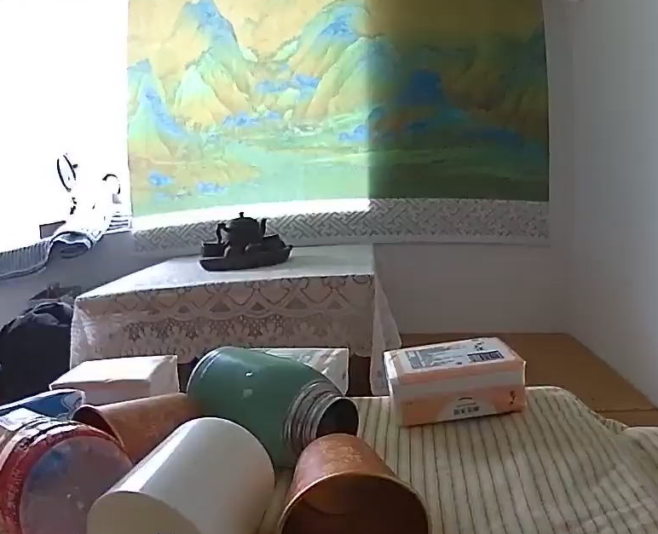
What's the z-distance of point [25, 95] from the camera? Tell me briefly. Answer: Its depth is about 2.34 m.
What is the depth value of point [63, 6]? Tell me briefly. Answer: Maybe 2.29 m.
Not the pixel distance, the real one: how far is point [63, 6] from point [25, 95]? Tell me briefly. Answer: It comes to 0.51 m.
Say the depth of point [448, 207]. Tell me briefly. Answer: Somewhere near 1.75 m.
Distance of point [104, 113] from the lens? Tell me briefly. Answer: Roughly 2.36 m from the viewpoint.
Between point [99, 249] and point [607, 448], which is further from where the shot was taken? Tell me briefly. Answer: Point [99, 249], it's more distant.
